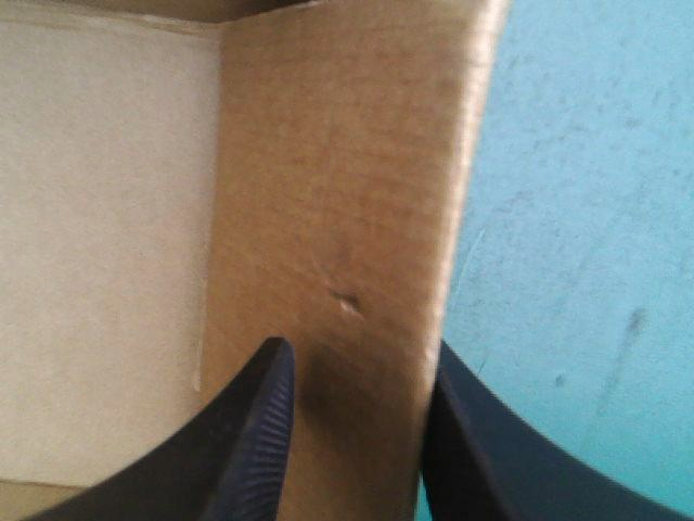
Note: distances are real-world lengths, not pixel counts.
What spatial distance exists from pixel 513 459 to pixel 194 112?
0.527 ft

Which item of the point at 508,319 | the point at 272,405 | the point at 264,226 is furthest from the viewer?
the point at 508,319

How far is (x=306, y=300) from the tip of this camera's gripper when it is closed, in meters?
0.023

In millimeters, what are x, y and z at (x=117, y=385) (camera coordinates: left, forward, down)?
(88, 207, 58)

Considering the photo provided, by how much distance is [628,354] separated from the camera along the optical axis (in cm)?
21.5

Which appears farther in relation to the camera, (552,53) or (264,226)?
(552,53)

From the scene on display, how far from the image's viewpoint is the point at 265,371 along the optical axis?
3.93 inches

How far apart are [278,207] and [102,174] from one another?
86 millimetres

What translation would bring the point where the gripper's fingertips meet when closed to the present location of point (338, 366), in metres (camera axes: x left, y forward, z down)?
(0.003, -0.002, -0.003)

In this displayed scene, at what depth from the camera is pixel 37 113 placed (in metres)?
0.191

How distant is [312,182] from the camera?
0.130 m

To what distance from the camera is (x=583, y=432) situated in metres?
0.219

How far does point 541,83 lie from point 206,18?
0.120 metres

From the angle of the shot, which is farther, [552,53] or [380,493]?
[552,53]

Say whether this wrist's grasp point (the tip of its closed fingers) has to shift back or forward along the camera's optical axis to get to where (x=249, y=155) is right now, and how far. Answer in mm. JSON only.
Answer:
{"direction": "forward", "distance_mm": 43}

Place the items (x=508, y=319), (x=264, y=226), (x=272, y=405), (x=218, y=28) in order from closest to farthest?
(x=272, y=405), (x=264, y=226), (x=218, y=28), (x=508, y=319)

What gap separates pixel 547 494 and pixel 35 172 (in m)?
0.196

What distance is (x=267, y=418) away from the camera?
9.1 centimetres

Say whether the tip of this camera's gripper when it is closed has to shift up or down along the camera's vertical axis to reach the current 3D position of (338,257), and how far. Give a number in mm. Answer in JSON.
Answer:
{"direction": "up", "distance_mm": 27}

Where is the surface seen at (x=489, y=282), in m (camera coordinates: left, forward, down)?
(-0.056, 0.208, 0.018)

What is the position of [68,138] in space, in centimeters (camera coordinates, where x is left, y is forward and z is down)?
(9.9, 19.3, -3.5)

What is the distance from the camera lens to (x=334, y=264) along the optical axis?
0.399 feet

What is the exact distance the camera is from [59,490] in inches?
8.28

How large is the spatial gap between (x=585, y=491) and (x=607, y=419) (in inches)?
6.95

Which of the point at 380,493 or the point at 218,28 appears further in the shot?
the point at 218,28

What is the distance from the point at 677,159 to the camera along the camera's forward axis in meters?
0.202

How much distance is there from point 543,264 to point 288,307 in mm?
113
